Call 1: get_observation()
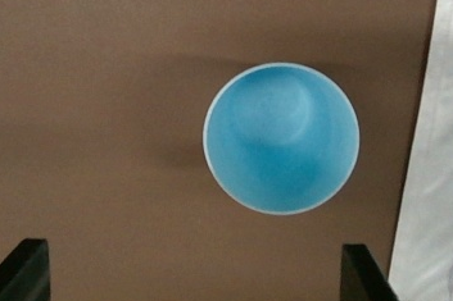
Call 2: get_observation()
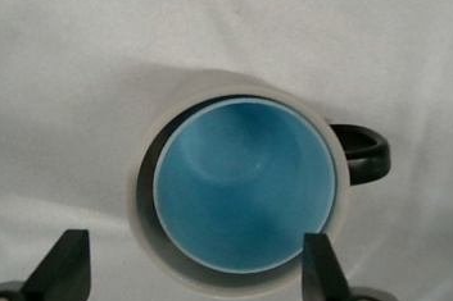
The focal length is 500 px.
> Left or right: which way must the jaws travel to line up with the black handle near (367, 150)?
right
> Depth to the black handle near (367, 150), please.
10.3 in
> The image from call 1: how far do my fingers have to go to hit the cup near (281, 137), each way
right 1.8 in; up 0.4 in; forward 6.5 in
